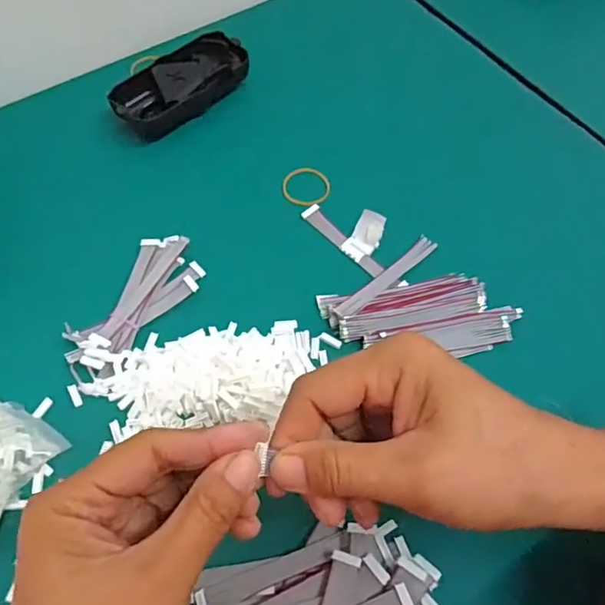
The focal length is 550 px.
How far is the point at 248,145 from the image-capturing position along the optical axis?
0.505 meters

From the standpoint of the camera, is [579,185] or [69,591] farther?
[579,185]

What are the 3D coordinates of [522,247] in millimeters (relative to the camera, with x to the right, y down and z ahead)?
(191, -48, 474)

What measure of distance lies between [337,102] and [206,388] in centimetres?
30.5

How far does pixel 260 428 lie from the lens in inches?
8.29

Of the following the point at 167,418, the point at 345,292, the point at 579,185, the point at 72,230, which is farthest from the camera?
the point at 72,230

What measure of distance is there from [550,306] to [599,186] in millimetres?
110

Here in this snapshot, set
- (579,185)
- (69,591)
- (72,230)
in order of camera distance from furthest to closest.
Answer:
(72,230) > (579,185) > (69,591)

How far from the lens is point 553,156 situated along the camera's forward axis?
17.11 inches

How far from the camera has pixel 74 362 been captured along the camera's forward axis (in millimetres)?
320

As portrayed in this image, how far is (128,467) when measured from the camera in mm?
199

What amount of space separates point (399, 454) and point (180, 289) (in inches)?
7.96

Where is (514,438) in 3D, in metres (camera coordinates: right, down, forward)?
(0.075, 0.048, 0.194)

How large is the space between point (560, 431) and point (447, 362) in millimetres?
47

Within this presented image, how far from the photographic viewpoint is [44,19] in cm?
45.7

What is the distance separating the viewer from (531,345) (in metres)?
0.494

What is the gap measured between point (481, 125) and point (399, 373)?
33.4 cm

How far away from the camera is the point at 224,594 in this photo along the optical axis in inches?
10.10

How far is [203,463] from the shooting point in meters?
0.206

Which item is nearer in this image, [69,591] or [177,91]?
[69,591]

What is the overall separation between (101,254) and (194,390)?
0.248m

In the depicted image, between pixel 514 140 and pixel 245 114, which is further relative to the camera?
pixel 245 114

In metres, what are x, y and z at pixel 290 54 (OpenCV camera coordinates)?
(-0.010, -0.218, 0.482)
